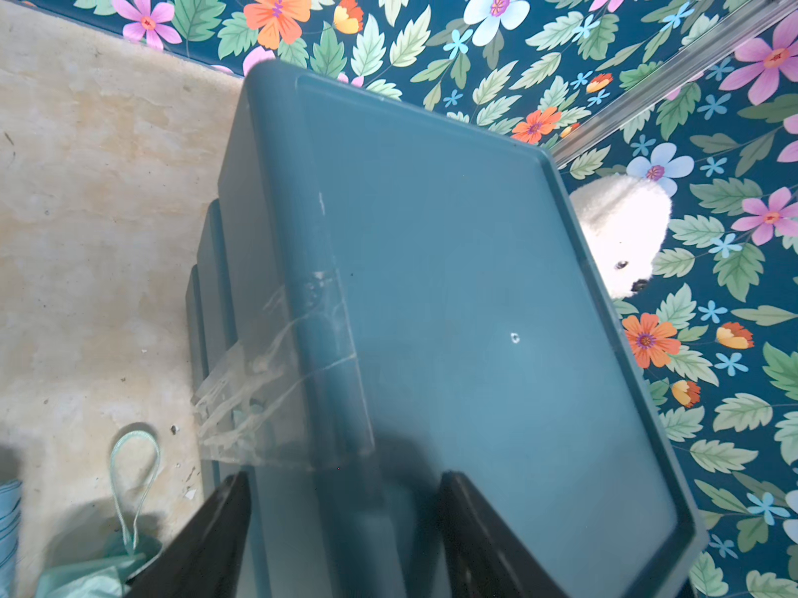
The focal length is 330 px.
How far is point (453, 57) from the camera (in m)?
0.462
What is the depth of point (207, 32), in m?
0.371
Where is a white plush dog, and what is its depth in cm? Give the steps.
Location: (622, 206)
Opposite edges: (610, 175), (650, 277)
Apparent size = sqrt((650 - 610)**2 + (277 - 175)**2) = 110 px
Physical size ~ 11.4 cm
Depth = focal length * physical size / apparent size = 330 * 11.4 / 110 = 34.2 cm
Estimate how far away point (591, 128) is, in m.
0.625
